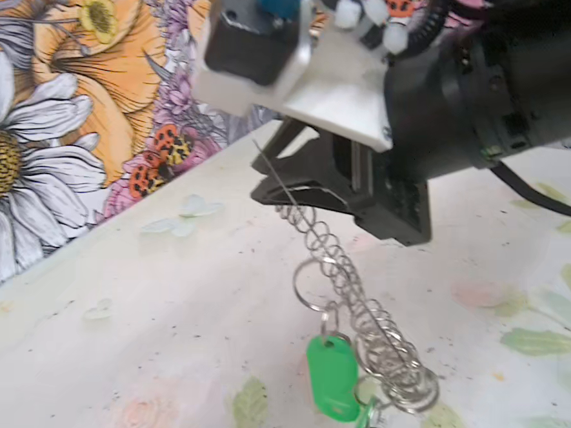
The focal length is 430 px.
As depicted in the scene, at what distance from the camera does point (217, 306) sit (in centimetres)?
44.8

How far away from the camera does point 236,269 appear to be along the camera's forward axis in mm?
496

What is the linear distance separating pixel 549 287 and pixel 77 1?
65.6 centimetres

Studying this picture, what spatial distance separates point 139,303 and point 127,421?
151mm

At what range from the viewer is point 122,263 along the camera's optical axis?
0.544 m

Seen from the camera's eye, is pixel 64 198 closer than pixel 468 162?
No

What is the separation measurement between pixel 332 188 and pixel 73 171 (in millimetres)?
539

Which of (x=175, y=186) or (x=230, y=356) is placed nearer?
(x=230, y=356)

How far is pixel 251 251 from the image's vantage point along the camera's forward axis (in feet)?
1.712

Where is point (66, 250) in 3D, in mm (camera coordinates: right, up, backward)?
(-315, -49, -597)

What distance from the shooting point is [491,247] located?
0.463 m

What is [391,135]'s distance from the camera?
8.49 inches

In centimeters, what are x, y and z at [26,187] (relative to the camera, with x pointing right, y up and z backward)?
(-36.4, 3.5, -58.4)

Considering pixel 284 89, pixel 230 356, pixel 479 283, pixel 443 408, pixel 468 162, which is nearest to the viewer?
pixel 284 89

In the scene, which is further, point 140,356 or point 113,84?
point 113,84

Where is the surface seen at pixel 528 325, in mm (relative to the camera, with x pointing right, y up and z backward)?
(197, -87, -370)

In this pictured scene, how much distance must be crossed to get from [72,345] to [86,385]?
67mm

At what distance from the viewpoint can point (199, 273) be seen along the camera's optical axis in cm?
50.1

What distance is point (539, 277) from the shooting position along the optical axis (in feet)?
1.362

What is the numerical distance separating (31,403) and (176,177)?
482 millimetres

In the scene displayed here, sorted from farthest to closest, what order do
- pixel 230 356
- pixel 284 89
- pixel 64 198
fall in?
pixel 64 198
pixel 230 356
pixel 284 89

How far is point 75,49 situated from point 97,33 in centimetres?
4.4

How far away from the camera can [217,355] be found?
0.389m
